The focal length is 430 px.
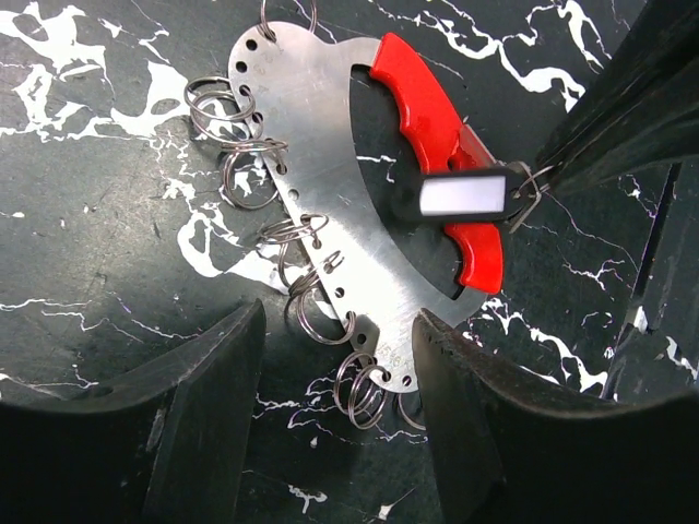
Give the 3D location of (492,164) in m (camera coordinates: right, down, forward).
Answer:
(0.064, -0.043, 0.181)

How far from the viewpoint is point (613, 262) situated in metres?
0.22

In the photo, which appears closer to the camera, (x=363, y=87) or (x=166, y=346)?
(x=166, y=346)

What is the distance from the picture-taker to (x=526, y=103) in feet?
0.68

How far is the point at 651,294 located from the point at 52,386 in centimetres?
28.4

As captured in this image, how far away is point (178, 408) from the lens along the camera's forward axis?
0.07 m

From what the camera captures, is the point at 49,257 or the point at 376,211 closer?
the point at 49,257

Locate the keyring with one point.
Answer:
(318, 141)

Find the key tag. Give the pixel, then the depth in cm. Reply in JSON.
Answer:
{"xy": [464, 197], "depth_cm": 15.0}

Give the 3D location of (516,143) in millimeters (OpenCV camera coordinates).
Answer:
(83, -58, 202)

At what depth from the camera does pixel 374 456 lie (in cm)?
16.7

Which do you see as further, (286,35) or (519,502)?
(286,35)

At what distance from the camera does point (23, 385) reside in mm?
125

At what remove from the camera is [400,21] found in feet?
0.59

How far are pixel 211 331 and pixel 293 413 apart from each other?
55 millimetres

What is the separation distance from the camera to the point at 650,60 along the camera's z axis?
0.10 m

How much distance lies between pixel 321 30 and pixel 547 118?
0.12 m

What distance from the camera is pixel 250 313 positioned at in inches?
5.35

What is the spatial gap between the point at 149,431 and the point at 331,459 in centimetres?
11.2

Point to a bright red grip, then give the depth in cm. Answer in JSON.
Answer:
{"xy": [431, 104], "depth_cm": 17.9}
